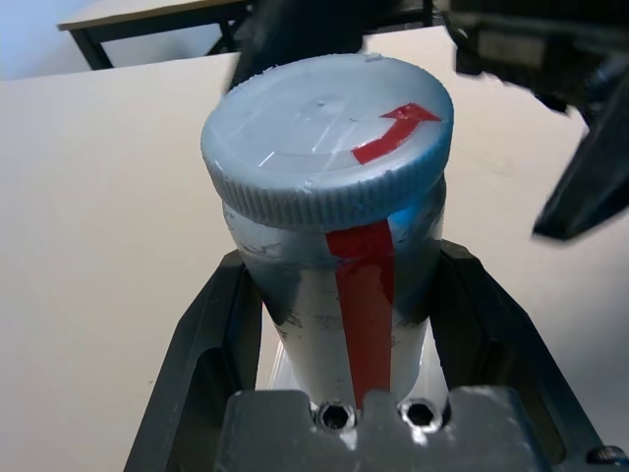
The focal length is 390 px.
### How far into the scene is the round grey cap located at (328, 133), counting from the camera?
Roughly 8.5cm from the viewpoint.

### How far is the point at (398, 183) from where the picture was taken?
Around 7.8cm.

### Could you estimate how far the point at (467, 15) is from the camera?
Its depth is about 12.0cm.

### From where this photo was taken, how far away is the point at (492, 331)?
The depth is 8.8cm.

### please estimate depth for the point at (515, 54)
Somewhere near 11.8cm.

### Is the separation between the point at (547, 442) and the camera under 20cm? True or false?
True

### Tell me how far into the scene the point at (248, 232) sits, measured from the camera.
Looks like 9.2cm.

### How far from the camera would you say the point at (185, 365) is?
Roughly 8.5cm from the viewpoint.

